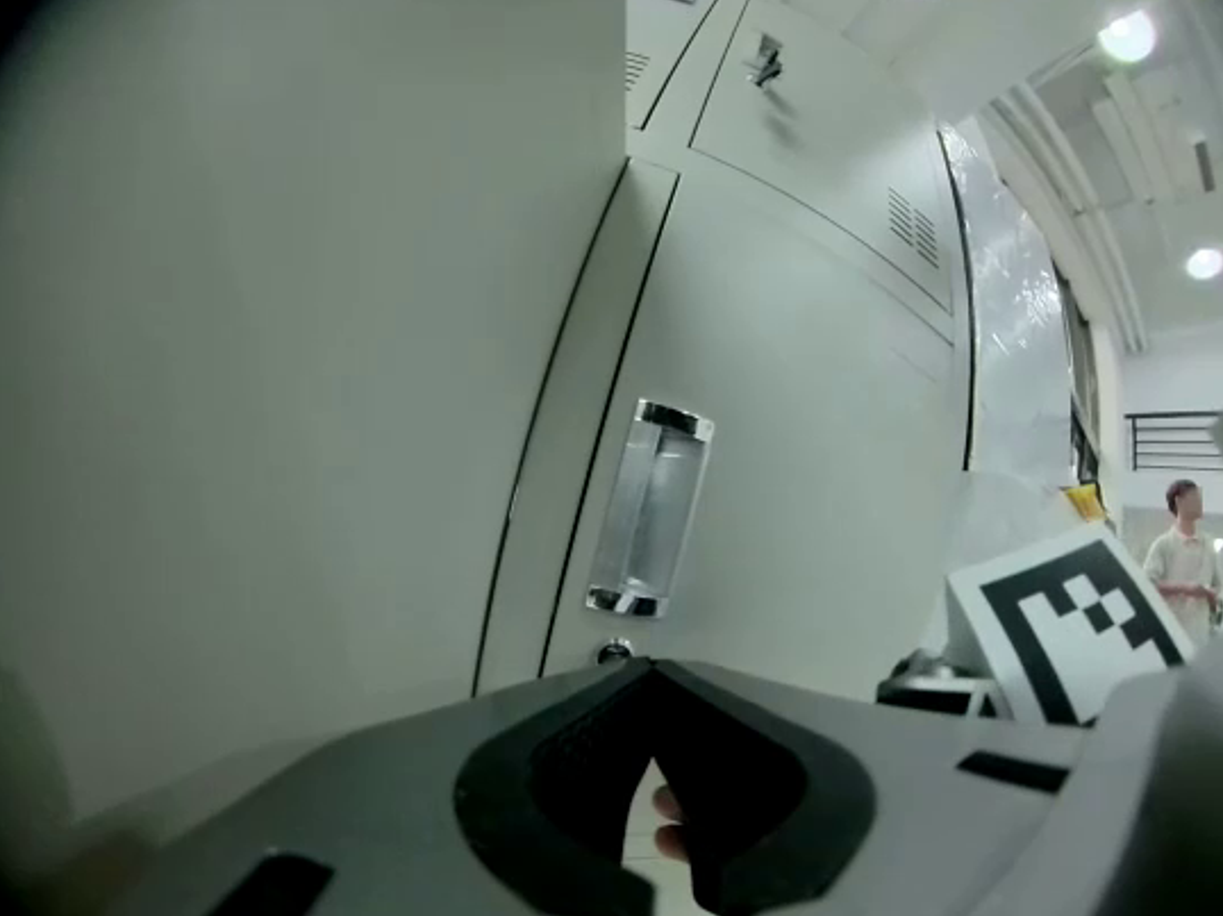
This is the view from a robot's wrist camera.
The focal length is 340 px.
The real width of the handle at (667, 446) is roughly 0.043 m.
Taking its longest dimension, the handle at (667, 446) measures about 0.106 m.
Measured from the camera, the handle at (667, 446) is 0.171 m away.
